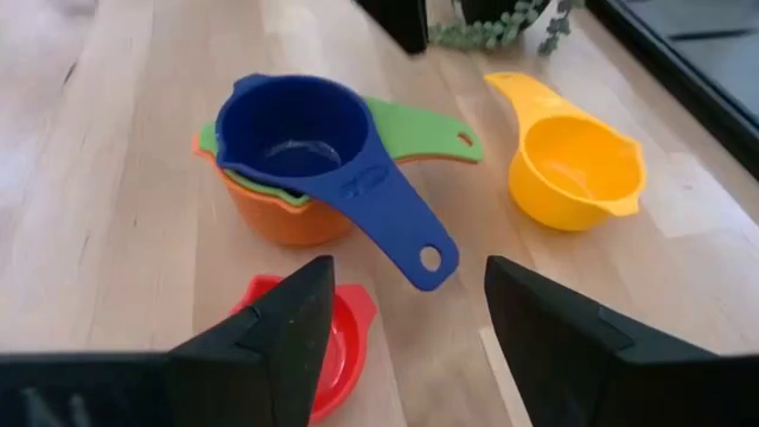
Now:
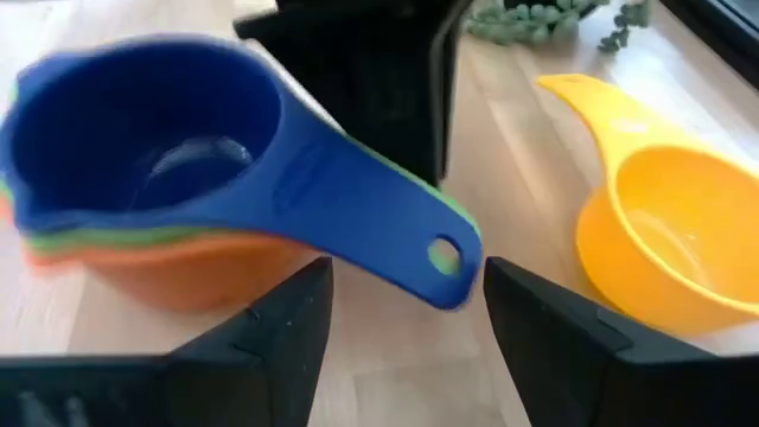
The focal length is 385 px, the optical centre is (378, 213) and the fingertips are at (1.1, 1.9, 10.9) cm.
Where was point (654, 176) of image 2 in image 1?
[555, 137]
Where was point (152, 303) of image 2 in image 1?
[254, 232]
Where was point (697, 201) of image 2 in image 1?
[583, 149]
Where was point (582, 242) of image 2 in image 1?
[509, 181]
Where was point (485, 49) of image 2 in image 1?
[452, 55]
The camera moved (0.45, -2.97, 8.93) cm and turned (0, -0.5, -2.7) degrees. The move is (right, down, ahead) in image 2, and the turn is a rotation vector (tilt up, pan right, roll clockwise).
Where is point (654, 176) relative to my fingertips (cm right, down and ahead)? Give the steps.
Match in image 1: (555, 137)
Lens distortion: small
With the camera's turn undone = (555, 137) rotated by (0, 0.5, 2.7) degrees = (562, 145)
Disparity in x = 562 - 654 = -92 px
Pixels from centre = 562 - 378 = 184 px
Depth = (focal length * move right - pixels from centre * move ahead) / disparity = (385 * 0.45 - 184 * 8.93) / (-92) = (173.25 - 1643.12) / (-92) = -1469.87 / (-92) = 16.0 cm
Right of the camera = (x - centre x) * depth / focal length = (654 - 378) * 16.0 / 385 = 11.5 cm
Down from the camera = (y - centre y) * depth / focal length = (176 - 213) * 16.0 / 385 = -1.5 cm
From the fingertips = (right, down, depth) - fingertips = (11.5, -1.5, 16.0) - (1.1, 1.9, 10.9) = (10.4, -3.4, 5.1) cm
Would closing now pinch that exact spot? no
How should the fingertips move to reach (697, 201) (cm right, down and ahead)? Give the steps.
Match in image 1: (583, 149)
Lens distortion: small
With the camera's turn undone = (583, 149) rotated by (0, 0.5, 2.7) degrees = (590, 159)
Disparity in x = 590 - 697 = -107 px
Pixels from centre = 590 - 378 = 212 px
Depth = (focal length * move right - pixels from centre * move ahead) / disparity = (385 * 0.45 - 212 * 8.93) / (-107) = (173.25 - 1893.16) / (-107) = -1719.91 / (-107) = 16.1 cm
Right of the camera ≈ 13.6 cm
Down from the camera ≈ -0.5 cm
From the fingertips = (right, down, depth) - fingertips = (13.6, -0.5, 16.1) - (1.1, 1.9, 10.9) = (12.5, -2.4, 5.2) cm
Would closing now pinch that exact spot? no
